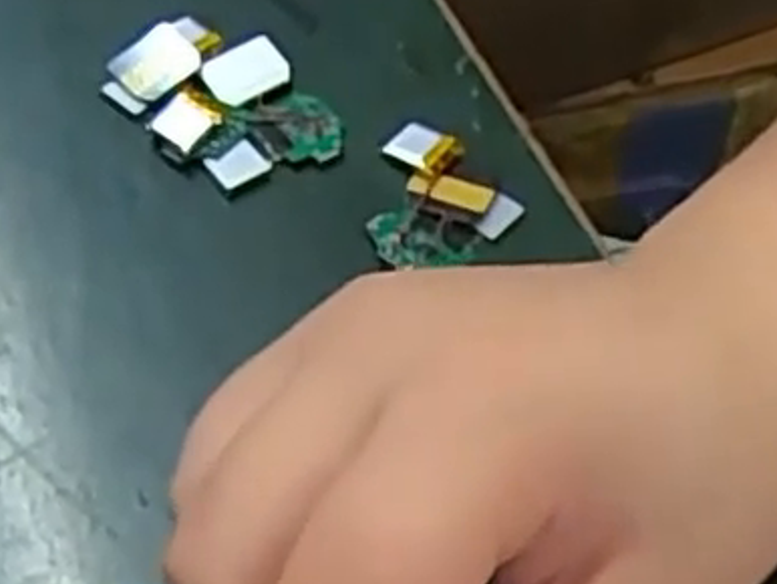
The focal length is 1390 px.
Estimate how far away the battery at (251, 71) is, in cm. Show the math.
Edge pixels: (207, 91), (285, 55)
Actual size ≈ 2.3 cm
Apparent size = √((285 - 207)² + (91 - 55)²) = 86 px
Distance = focal length · actual size / apparent size = 1390 · 2.3 / 86 = 37.2 cm
